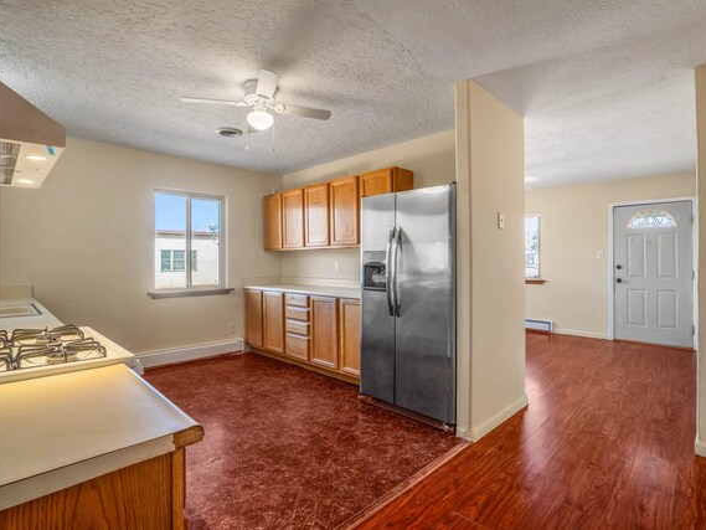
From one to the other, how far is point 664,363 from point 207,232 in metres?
5.62

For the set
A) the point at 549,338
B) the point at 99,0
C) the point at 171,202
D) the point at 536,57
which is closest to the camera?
the point at 99,0

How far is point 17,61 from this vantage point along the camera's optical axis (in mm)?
2293

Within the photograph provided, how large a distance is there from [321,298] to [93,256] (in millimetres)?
2375

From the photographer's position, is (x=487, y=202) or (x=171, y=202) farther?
(x=171, y=202)

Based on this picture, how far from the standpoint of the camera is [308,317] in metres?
4.03

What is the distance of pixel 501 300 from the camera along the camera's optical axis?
9.32ft

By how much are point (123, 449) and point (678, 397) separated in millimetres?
4148

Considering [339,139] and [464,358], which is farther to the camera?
[339,139]

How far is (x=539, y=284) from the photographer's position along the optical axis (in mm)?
6190

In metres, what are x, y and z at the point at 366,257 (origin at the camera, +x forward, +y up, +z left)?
(3.19, 0.06, -0.12)

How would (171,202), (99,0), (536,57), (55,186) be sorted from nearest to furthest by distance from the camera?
(99,0), (536,57), (55,186), (171,202)

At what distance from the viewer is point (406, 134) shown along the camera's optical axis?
366 cm

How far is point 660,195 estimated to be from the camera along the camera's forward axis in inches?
201

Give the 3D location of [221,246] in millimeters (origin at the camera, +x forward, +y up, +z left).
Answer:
(4890, 241, 1692)

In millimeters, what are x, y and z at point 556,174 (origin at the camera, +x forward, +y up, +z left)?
(5139, 1228, -2758)

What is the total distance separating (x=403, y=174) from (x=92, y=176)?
3.15m

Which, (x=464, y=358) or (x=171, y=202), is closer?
(x=464, y=358)

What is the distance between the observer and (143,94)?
2774 mm

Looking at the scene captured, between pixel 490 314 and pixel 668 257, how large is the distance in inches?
161

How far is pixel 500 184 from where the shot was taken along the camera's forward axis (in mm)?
2838

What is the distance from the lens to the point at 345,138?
3769mm

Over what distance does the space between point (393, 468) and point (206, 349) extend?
125 inches
